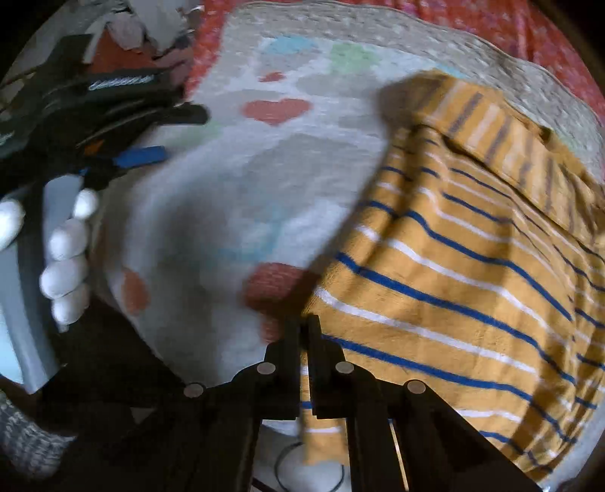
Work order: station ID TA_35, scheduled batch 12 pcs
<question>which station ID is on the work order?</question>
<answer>The station ID is TA_35.</answer>
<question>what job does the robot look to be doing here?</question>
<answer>Probably folding or handling laundry</answer>
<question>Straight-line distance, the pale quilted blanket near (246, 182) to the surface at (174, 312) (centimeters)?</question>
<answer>~14.3 cm</answer>
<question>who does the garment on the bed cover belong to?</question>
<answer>I can't tell who owns it from the photo.</answer>
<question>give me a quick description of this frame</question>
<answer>A wrist-camera view shows a dark gripper at the edge of a yellow shirt with blue and white stripes, lying on a pale patterned cloth, with another mechanical device at the left.</answer>
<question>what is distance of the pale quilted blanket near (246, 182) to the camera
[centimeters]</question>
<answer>~21.8 cm</answer>
